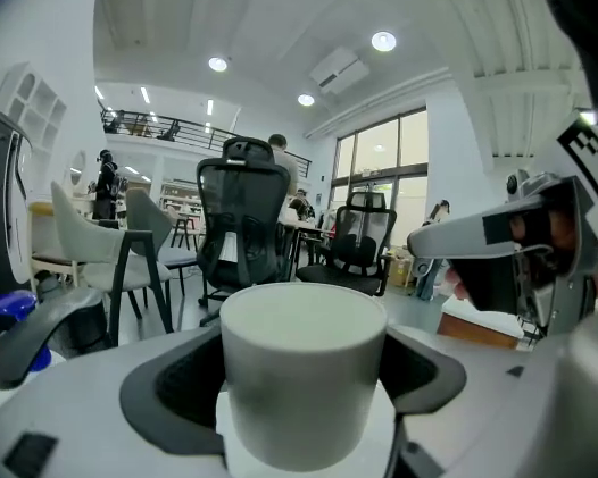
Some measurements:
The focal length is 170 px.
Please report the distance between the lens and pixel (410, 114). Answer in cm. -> Looks like 344.3 cm.
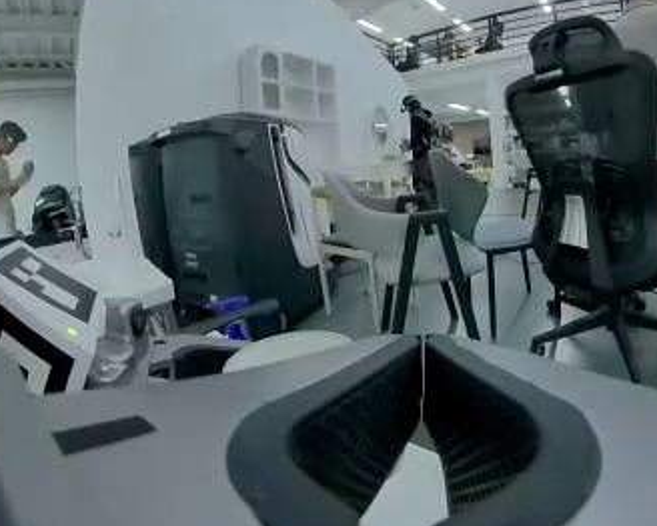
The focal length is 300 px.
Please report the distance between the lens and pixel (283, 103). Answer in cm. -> Looks like 268.2 cm.
